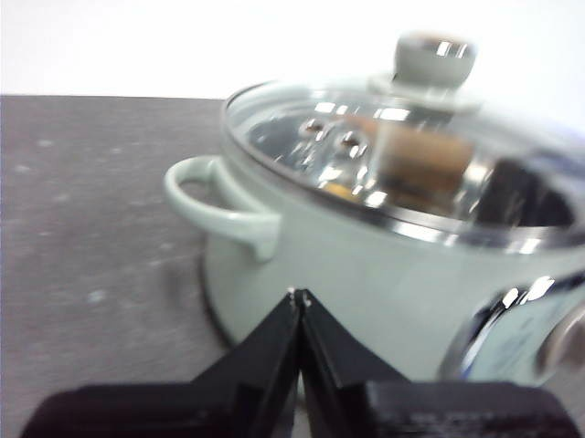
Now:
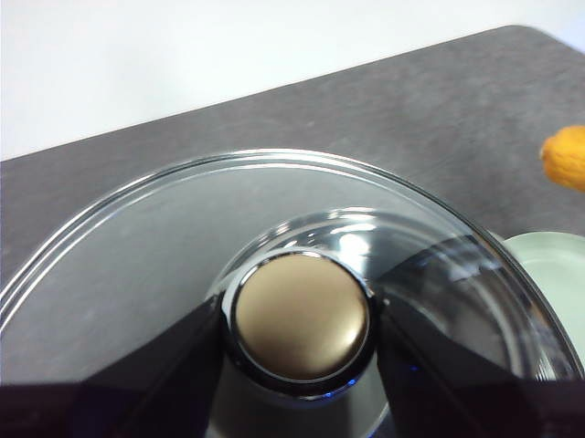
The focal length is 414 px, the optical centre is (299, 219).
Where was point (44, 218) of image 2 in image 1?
[21, 126]
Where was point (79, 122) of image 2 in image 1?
[83, 67]
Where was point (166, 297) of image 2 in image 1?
out of view
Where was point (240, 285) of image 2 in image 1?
moved
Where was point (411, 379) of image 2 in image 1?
on the gripper
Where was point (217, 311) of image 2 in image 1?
on the gripper
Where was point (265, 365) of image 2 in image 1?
moved
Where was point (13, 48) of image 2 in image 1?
out of view
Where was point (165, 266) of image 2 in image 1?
out of view
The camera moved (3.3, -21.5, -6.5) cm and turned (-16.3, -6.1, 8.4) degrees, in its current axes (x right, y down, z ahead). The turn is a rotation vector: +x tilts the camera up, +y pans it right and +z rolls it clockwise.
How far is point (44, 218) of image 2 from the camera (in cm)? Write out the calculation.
Same point in image 1: (21, 126)
Lens distortion: small
Without the rotation = (21, 126) rotated by (16.3, 6.1, -8.4) degrees = (40, 44)
Disparity in y = 44 - 218 = -174 px
Pixels from centre = 44 - 219 = -175 px
Depth = (focal length · move down - pixels from centre · move ahead) / disparity = (414 · (-21.5) - (-175) · (-6.5)) / (-174) = (-8901 - 1137.5) / (-174) = -10038.5 / (-174) = 57.7 cm
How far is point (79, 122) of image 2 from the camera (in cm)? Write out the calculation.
Same point in image 1: (83, 67)
Lens distortion: small
Without the rotation = (83, 67) rotated by (16.3, 6.1, -8.4) degrees = (79, -37)
Disparity in y = -37 - 122 = -159 px
Pixels from centre = -37 - 219 = -256 px
Depth = (focal length · move down - pixels from centre · move ahead) / disparity = (414 · (-21.5) - (-256) · (-6.5)) / (-159) = (-8901 - 1664) / (-159) = -10565 / (-159) = 66.4 cm
